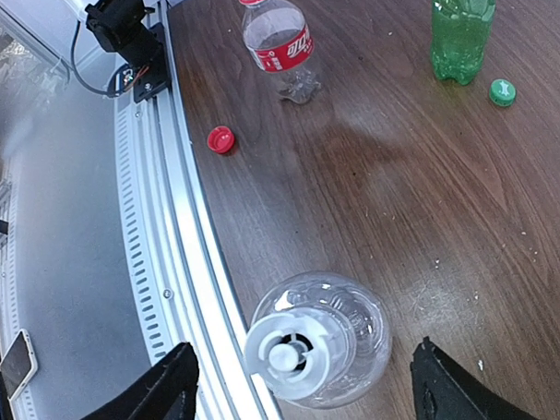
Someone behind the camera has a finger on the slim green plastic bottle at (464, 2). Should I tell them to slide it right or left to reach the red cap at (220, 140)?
Left.
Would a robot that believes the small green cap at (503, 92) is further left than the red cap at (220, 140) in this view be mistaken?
Yes.
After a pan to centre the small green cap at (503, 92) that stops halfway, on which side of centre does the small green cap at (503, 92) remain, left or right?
Right.
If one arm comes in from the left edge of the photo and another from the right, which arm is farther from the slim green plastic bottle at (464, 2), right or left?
Left.
